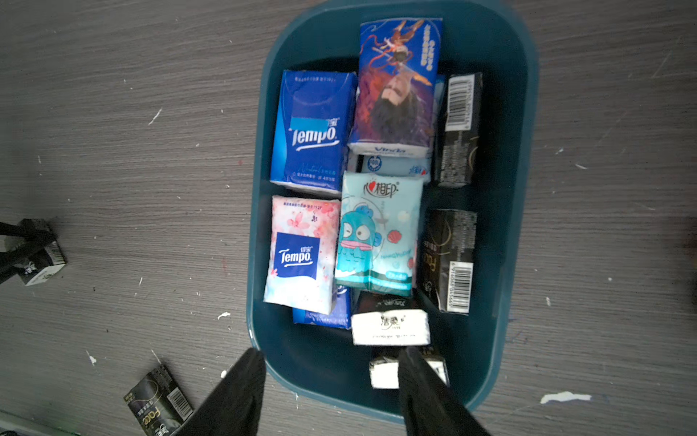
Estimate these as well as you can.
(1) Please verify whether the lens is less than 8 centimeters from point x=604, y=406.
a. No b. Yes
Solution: a
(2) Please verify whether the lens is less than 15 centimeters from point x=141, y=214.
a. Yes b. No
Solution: b
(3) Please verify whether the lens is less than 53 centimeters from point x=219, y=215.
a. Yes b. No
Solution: a
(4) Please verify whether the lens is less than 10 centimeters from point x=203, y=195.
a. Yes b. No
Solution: b
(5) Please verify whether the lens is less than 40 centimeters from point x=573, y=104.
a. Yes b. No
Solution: a
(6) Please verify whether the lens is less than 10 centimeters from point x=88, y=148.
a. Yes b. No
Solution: b
